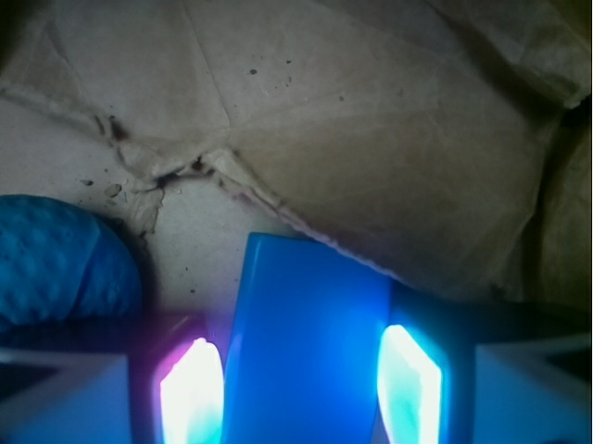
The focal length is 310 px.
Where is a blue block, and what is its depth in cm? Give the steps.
Pixel: (311, 314)
Endpoints: (232, 336), (377, 355)
Span in the image = sqrt((377 - 232)^2 + (355 - 336)^2) = 146 px
Real span: about 3.0 cm
Distance from the camera = focal length * real span / span in the image = 310 * 3.0 / 146 = 6.4 cm
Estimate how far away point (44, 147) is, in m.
0.066
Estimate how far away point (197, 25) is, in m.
0.070
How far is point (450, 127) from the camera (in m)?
0.072
